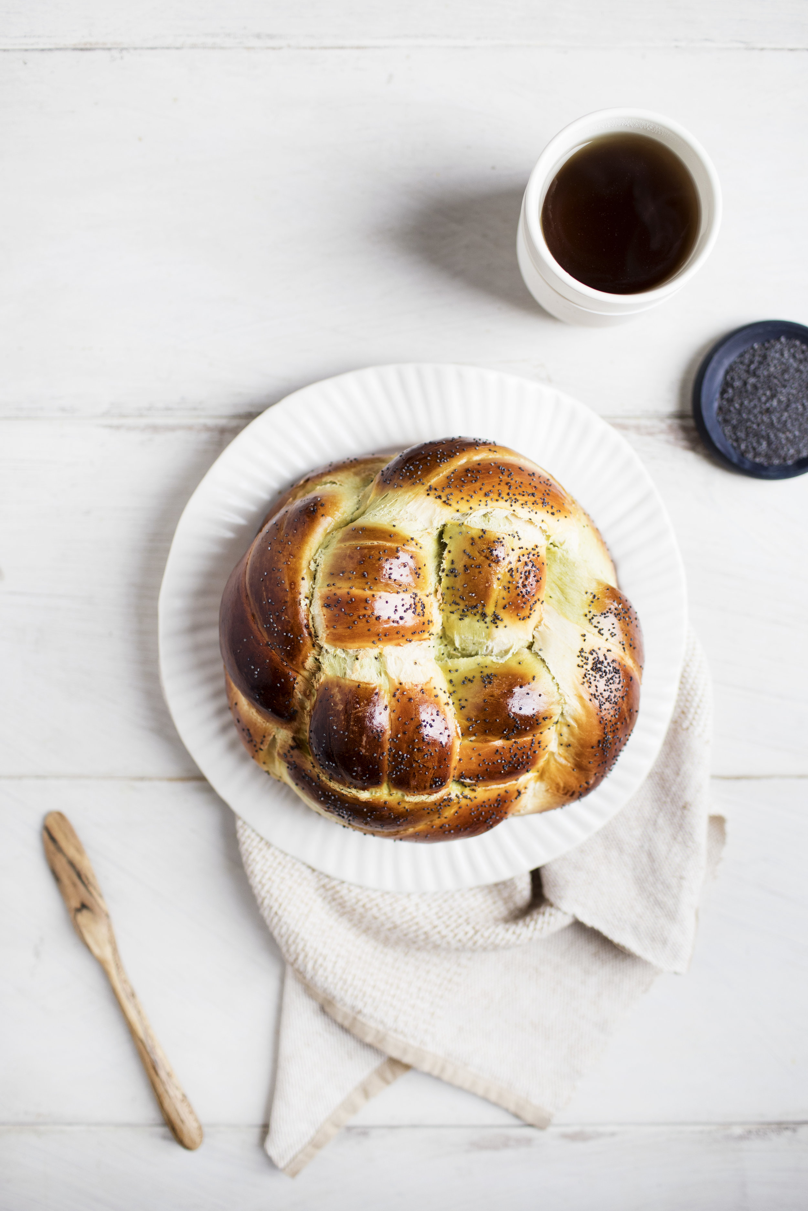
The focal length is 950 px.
Could a parallel gripper set to 10 cm close around the white ceramic cup? (yes/no)
Answer: Yes.
If I'm looking through this camera, how far away is the white ceramic cup? Use cm. Just the number.
Answer: 39.9
Looking at the cup rim, how wide is it? Use cm. Just the number.
Answer: 8.2
closer one? the braided challah loaf / the beige linen napkin
Answer: braided challah loaf
